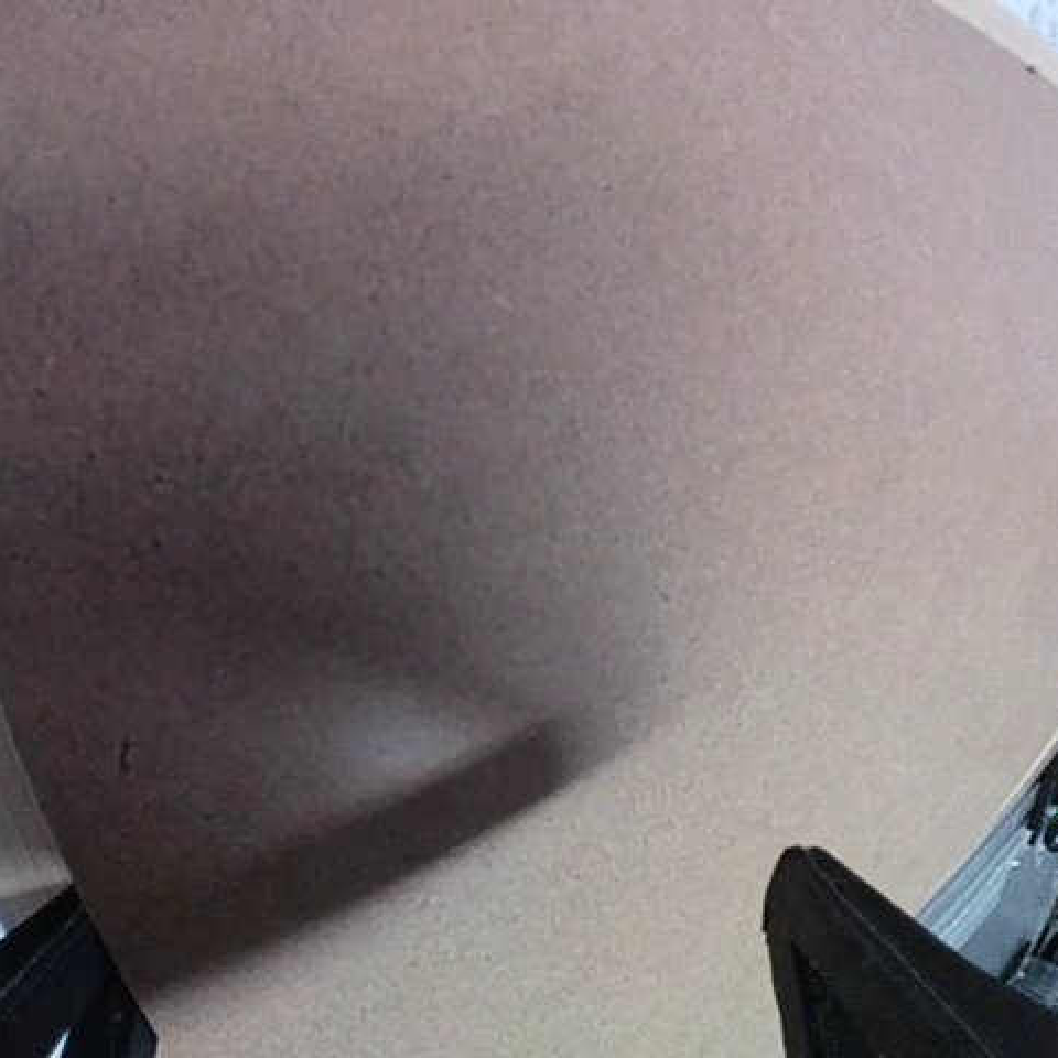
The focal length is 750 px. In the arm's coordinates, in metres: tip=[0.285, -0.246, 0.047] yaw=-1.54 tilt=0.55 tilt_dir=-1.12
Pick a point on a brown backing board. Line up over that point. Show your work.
Brown backing board: at (426, 386)
Where the gripper would land: (375, 786)
Gap right in the picture ≈ 0.015 m
Gap up in the picture ≈ 0.066 m
Picture right, in the arm's axes = (cos(yaw), sin(yaw)) = (cos(-1.54), sin(-1.54)) = (0.031, -1.000)
Picture up, in the arm's axes = (-sin(yaw), cos(yaw)) = (1.000, 0.031)
Move = gap right × picture right + gap up × picture up = 0.015 × (0.031, -1.000) + 0.066 × (1.000, 0.031) = (0.066, -0.013) m
Target = tip + move = (0.285, -0.246) + (0.066, -0.013) = (0.351, -0.259) m
Distance to move = √(0.066² + (-0.013)²) = 0.067 m
Already lined up (within 0.02 m)? 0.067 ≥ 0.02, so no
